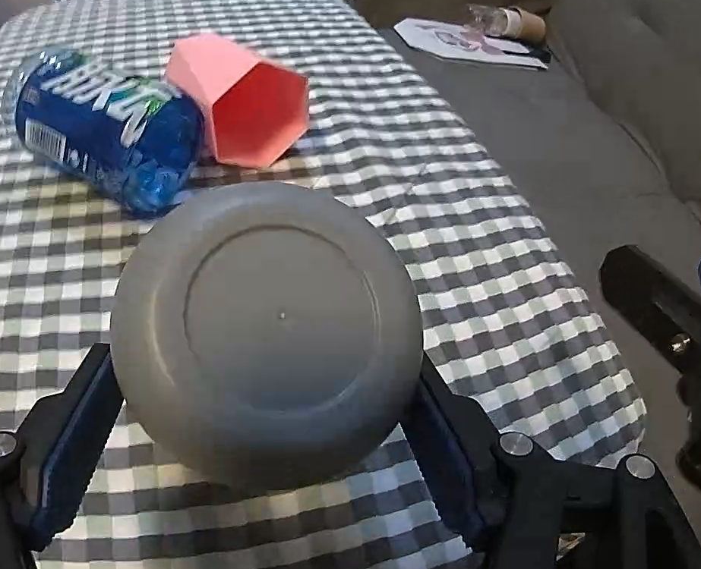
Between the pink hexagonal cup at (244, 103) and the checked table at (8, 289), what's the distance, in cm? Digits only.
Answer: 15.8
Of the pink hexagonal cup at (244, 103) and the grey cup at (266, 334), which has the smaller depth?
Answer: grey cup
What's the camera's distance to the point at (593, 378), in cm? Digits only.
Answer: 22.0
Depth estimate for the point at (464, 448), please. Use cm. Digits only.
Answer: 8.2
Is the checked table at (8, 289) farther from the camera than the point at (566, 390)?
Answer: No
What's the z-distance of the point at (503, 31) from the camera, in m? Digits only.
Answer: 0.976
